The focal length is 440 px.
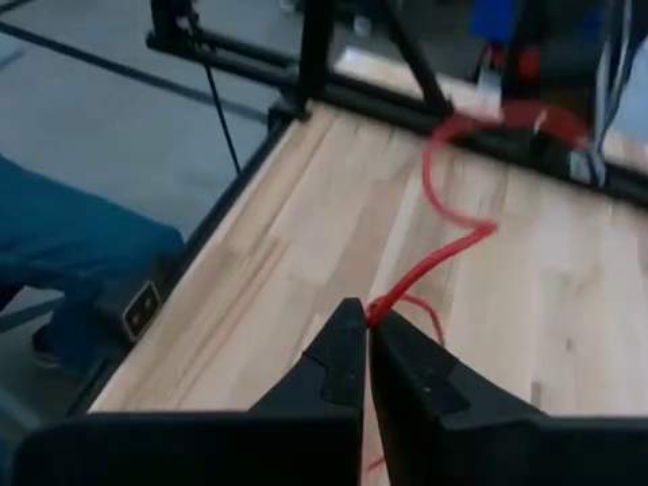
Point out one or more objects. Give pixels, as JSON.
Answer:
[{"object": "cord", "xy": [434, 257]}]

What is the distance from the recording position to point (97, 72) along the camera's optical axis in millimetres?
1875

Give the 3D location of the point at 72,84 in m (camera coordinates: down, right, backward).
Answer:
(-0.655, -1.041, -1.798)

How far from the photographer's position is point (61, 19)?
2085 millimetres

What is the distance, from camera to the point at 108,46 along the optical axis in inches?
79.08

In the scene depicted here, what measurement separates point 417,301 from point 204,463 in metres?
0.450

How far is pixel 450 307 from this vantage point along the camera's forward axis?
470mm

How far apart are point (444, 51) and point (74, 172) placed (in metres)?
1.965

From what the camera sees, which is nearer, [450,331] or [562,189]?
[450,331]

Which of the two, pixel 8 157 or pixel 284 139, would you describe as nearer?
pixel 284 139

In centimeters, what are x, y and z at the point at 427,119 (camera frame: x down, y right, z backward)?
(-18.6, 15.5, -65.6)

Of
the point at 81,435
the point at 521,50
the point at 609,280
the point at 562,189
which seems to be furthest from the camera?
the point at 562,189

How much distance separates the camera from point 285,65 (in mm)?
693

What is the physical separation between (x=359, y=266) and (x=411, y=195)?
0.143 m

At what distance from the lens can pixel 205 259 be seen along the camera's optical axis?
46.5 centimetres

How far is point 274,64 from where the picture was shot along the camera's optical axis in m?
0.695

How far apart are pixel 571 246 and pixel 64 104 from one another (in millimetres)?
1858

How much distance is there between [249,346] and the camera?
1.348 feet
